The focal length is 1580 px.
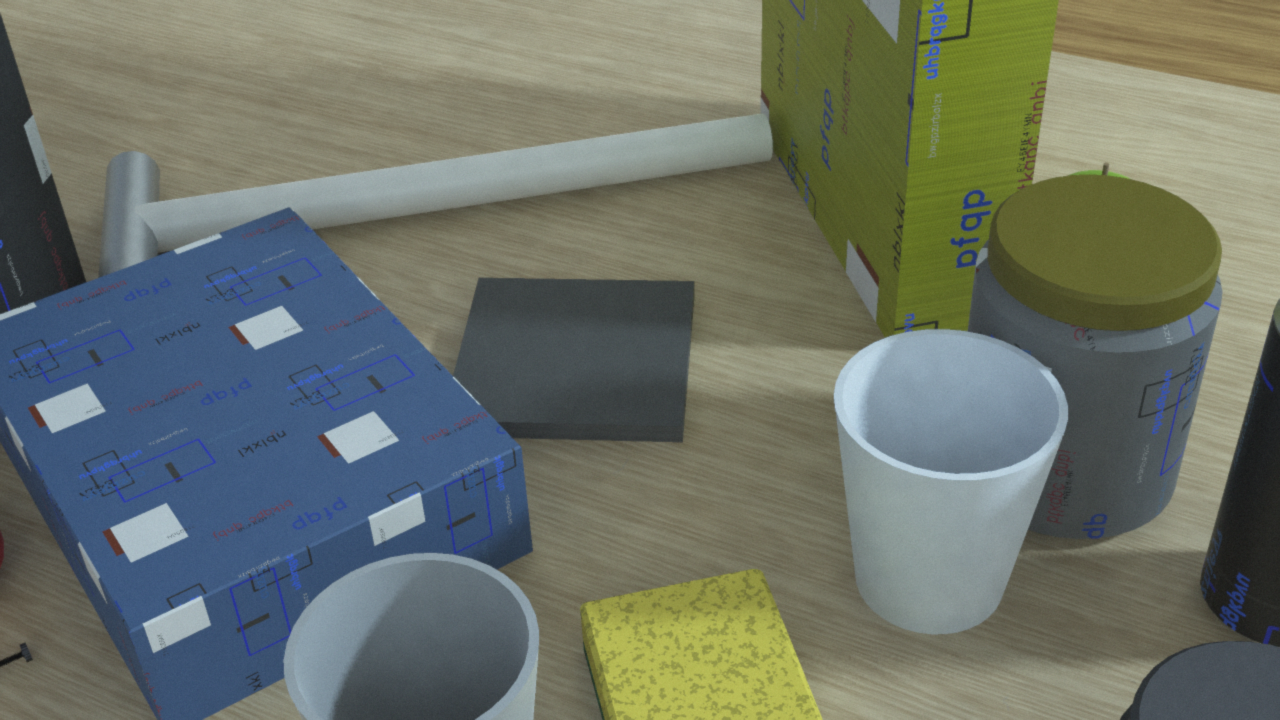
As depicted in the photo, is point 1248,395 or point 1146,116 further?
point 1146,116

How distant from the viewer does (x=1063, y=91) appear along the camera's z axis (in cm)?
87.9

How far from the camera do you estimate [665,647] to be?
0.547m

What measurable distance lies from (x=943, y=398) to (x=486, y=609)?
195 mm

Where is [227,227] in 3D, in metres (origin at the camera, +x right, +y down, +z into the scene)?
(-0.203, -0.065, 0.776)

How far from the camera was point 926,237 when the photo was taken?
67.0 centimetres

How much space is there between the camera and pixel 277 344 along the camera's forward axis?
0.635 meters

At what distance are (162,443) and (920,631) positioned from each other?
11.44 inches

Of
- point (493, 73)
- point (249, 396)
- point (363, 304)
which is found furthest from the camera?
point (493, 73)

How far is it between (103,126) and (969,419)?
54.1 centimetres

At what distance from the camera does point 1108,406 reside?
56.3cm

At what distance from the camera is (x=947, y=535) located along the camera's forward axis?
1.757ft

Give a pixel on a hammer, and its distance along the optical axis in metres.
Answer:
(413, 186), 0.788 metres

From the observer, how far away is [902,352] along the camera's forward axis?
0.574 metres

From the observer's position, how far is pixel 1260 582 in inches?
21.63

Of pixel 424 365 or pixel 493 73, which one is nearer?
pixel 424 365

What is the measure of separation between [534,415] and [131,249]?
0.224m

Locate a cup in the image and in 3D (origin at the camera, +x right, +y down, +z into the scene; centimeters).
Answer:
(945, 423), at (11.5, 2.4, 59.2)

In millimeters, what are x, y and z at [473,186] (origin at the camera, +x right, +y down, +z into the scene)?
(-84, -87, 793)
